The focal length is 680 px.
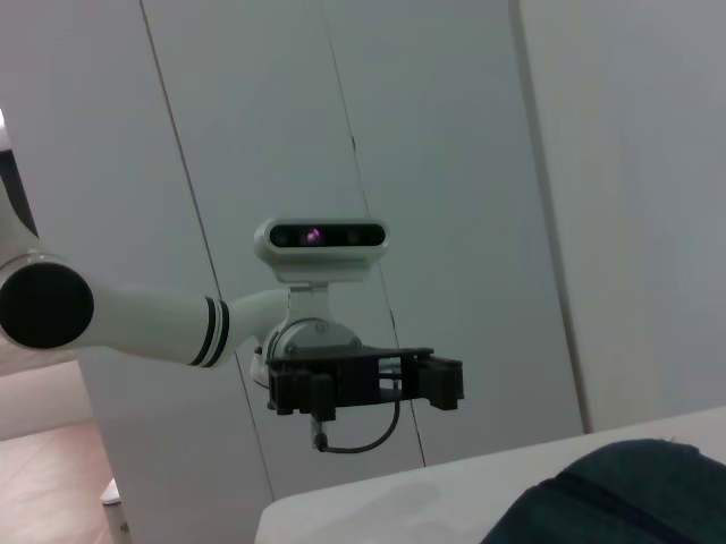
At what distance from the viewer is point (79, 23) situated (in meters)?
1.537

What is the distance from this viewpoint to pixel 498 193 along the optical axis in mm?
1541

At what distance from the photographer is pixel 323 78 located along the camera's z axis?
5.014 feet

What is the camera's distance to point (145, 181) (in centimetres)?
158.5

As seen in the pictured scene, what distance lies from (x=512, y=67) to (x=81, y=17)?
95.5 centimetres

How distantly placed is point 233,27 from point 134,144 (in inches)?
13.57

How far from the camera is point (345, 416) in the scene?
165.5 cm

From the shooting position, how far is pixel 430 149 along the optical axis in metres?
1.537

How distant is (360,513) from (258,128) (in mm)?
1050

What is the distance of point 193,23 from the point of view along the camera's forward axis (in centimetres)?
152.6

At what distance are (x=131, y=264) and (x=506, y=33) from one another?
99.3 centimetres

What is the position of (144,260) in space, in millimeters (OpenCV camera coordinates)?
(-528, -32, 1611)

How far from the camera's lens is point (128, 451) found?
5.484 feet

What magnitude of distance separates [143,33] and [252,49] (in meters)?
0.243

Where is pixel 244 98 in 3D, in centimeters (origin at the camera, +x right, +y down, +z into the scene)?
(-28.3, -39.5, 154.6)

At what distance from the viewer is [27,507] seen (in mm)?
2605

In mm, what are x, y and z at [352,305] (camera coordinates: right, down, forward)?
(-44, 74, 1609)

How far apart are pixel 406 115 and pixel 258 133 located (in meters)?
0.338
